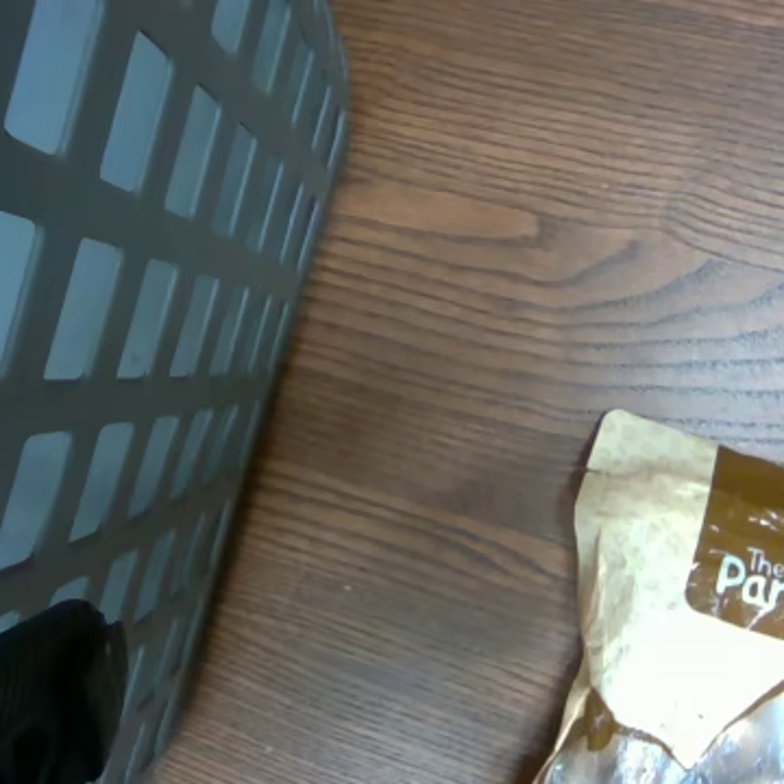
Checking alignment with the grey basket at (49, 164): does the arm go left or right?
left
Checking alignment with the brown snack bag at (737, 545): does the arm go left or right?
right
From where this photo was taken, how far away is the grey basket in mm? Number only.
112
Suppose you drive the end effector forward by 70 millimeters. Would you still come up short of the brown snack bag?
Yes.
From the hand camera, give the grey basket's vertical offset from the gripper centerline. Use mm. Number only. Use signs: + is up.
56
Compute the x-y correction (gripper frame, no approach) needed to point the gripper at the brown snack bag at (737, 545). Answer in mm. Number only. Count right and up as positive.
98, -81
